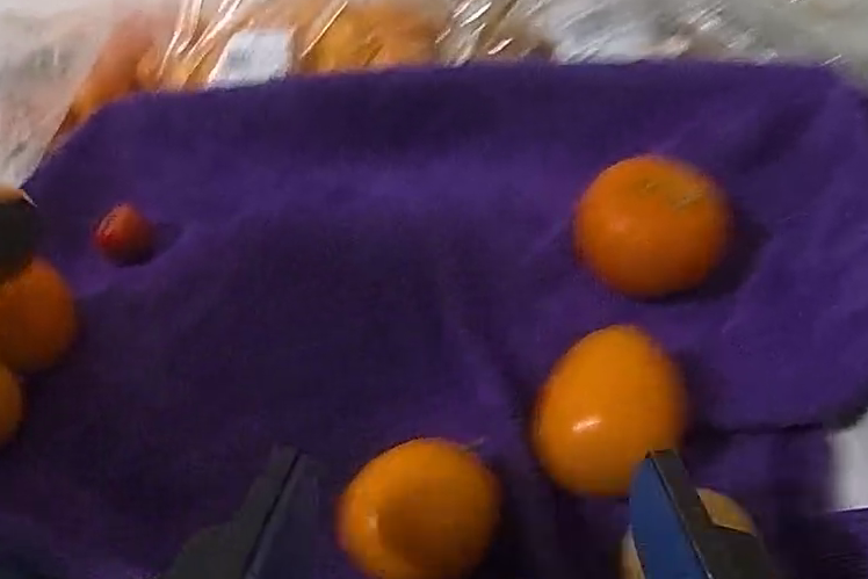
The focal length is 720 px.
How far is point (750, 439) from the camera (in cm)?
15.4
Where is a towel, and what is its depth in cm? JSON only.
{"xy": [414, 212], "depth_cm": 24.8}
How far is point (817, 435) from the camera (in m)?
0.151
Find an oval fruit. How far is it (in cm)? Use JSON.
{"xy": [606, 411], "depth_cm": 14.6}
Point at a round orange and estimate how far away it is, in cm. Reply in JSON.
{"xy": [420, 512], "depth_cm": 13.9}
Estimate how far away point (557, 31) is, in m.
0.272
